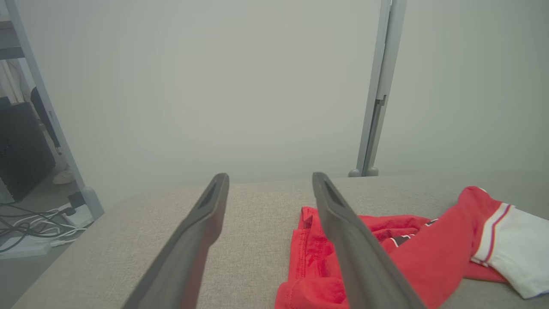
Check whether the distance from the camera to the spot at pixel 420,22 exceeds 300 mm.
yes
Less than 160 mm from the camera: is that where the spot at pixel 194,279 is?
yes
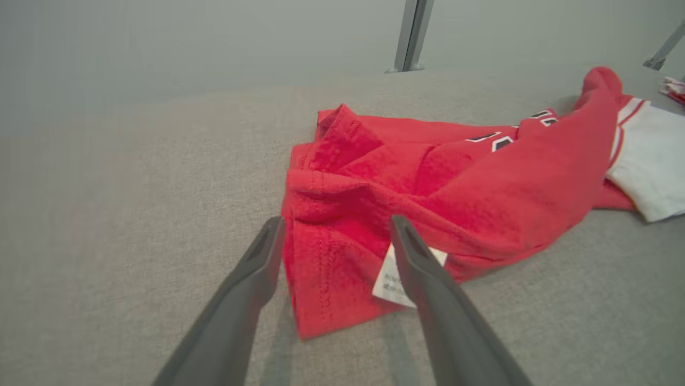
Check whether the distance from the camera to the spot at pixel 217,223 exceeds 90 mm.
yes
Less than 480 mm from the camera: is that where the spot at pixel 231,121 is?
yes
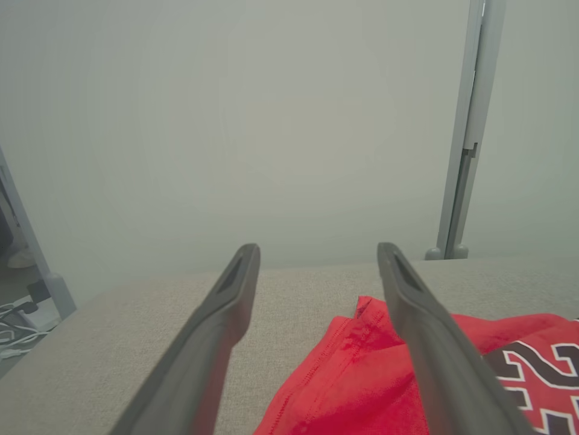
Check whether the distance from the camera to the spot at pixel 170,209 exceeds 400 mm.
yes
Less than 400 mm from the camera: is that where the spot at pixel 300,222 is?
no
